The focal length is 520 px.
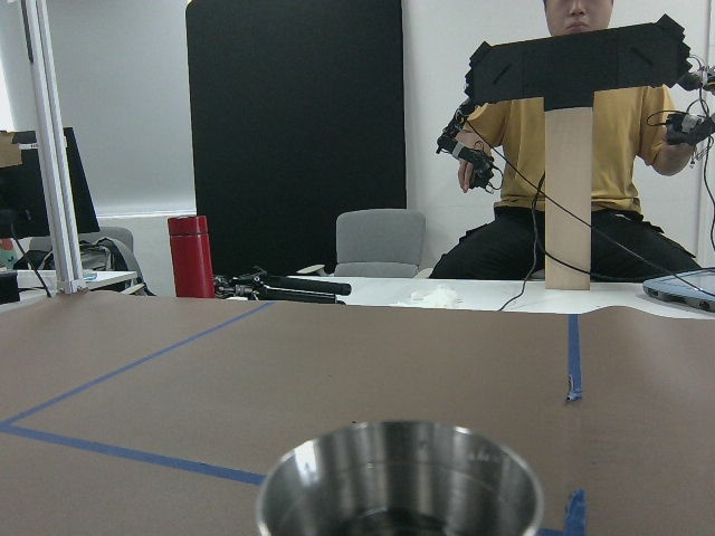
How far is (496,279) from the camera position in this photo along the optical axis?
1396 mm

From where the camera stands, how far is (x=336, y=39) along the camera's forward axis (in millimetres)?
2457

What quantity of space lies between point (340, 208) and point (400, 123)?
501 millimetres

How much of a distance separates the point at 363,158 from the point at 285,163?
1.366ft

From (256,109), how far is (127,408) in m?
2.439

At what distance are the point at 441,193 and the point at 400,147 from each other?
29.6 cm

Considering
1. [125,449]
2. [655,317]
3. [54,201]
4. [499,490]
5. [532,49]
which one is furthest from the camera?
[532,49]

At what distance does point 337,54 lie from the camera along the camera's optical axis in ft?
8.093

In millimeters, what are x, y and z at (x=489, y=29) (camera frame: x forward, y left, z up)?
(2321, -589, 1080)

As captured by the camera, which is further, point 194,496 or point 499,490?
point 194,496

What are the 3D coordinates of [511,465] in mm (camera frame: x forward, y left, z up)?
(95, -28, -35)

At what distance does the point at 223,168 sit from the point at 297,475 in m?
2.813

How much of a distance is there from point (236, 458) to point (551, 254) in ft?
3.273

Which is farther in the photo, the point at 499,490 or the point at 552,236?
the point at 552,236

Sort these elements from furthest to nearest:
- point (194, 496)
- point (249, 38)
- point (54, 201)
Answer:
point (249, 38), point (54, 201), point (194, 496)

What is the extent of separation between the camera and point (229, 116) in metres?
2.698

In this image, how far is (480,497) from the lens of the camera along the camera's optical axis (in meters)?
0.100

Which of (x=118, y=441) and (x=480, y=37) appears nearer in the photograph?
(x=118, y=441)

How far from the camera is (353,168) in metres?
2.536

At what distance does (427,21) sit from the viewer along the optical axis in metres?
2.391

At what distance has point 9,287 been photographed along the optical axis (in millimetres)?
1366

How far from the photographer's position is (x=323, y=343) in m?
0.551

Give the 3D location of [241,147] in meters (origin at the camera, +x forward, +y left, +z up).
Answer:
(2.705, 0.605, 0.641)
